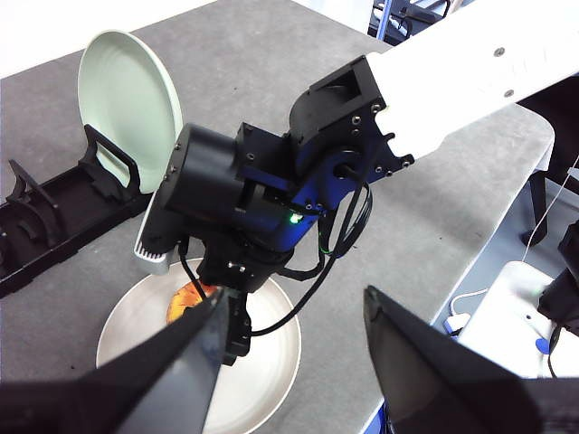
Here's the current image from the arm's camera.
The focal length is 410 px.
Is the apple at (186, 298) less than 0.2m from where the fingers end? no
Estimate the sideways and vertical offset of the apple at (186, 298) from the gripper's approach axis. 0.115m to the left, 0.161m down
